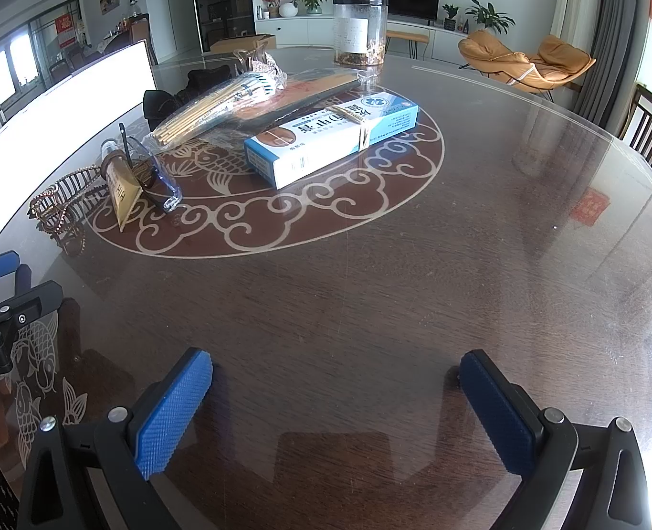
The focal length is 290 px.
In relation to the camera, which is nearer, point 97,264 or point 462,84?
point 97,264

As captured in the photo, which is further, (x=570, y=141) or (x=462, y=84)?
(x=462, y=84)

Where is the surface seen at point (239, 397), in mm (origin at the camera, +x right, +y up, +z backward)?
(-36, -54, -107)

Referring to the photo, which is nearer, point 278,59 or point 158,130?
point 158,130

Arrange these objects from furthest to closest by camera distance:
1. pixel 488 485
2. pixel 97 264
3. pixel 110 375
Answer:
pixel 97 264 > pixel 110 375 > pixel 488 485

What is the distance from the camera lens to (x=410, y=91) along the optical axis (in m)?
0.304

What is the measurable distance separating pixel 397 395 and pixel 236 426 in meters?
0.066

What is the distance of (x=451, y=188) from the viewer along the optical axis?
0.184 m

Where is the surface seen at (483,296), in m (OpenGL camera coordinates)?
(0.080, -0.016, -0.133)

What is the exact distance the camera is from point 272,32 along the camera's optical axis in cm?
232.4

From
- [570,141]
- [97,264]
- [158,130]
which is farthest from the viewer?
[570,141]

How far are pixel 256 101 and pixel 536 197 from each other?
260 mm

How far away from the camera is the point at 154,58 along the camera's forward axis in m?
2.997

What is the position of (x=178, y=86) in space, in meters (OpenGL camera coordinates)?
(-0.245, 0.292, -0.371)

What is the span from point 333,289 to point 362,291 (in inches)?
0.55

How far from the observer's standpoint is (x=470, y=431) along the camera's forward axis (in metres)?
0.094

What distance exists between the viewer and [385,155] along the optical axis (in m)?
0.207

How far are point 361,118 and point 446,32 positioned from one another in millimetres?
2698

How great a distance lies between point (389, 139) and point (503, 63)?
1727 millimetres

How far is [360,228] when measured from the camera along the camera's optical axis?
0.161 metres

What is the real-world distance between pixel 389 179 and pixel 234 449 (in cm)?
18.0

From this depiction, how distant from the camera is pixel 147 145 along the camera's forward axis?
217 millimetres

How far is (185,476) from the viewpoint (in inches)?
3.33
